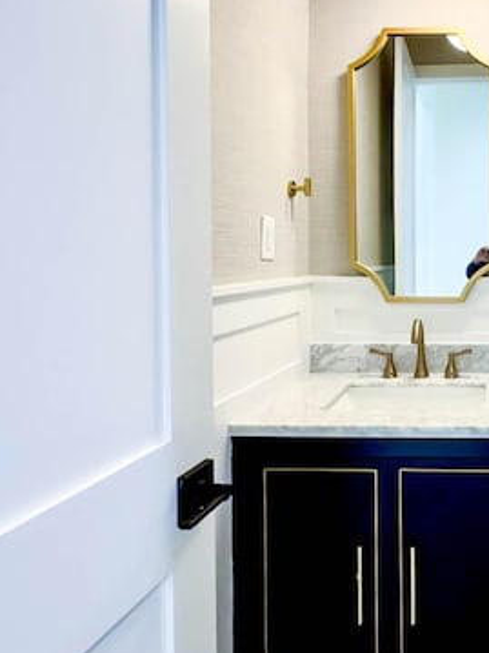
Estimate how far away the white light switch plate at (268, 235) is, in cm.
217.4
